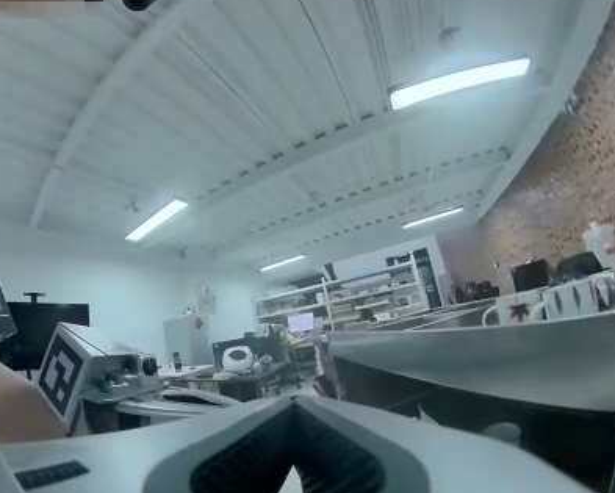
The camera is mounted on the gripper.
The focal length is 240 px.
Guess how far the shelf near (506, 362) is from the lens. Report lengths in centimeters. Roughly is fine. 17 cm.
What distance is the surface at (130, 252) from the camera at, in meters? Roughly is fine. 3.10 m.
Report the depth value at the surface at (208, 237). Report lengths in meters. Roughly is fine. 3.68 m.
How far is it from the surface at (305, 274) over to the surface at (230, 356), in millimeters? 2516 mm.
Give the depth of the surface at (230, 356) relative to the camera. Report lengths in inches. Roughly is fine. 75 in.
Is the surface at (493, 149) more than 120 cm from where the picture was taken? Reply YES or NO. YES.
